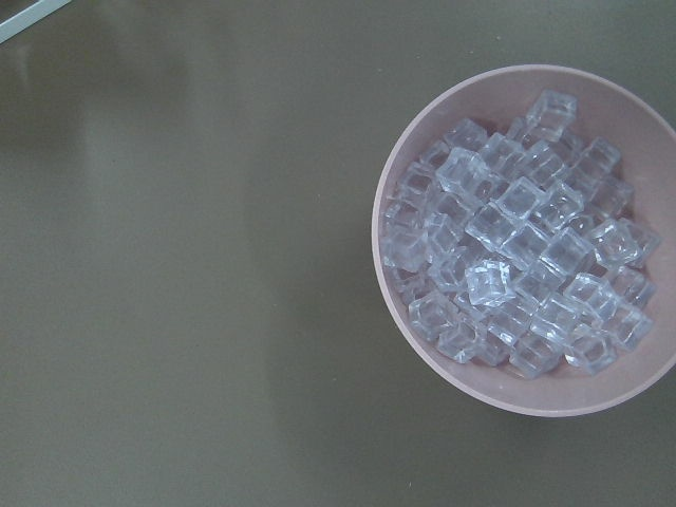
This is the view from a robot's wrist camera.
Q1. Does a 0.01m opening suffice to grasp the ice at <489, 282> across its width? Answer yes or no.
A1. no

